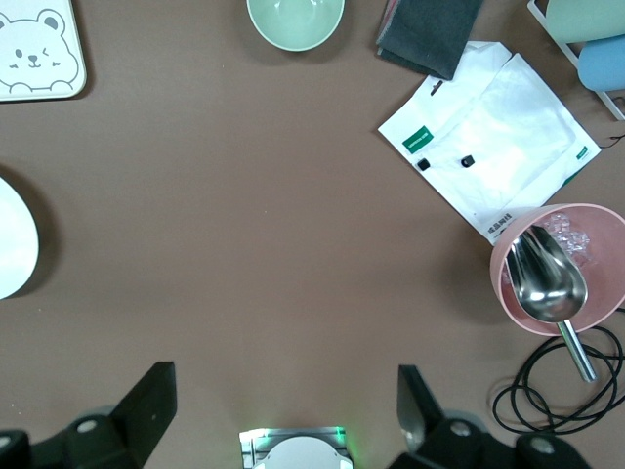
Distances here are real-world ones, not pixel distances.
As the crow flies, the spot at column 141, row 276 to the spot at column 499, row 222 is 57.8 centimetres.
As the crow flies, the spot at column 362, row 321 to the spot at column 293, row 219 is 21.2 centimetres.
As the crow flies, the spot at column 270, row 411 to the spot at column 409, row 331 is 29.2 centimetres.
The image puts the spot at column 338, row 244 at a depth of 60.1 centimetres.
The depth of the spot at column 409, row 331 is 64.7 centimetres.
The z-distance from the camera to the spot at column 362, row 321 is 64.0 centimetres.
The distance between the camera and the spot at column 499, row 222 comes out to 59.2 centimetres.
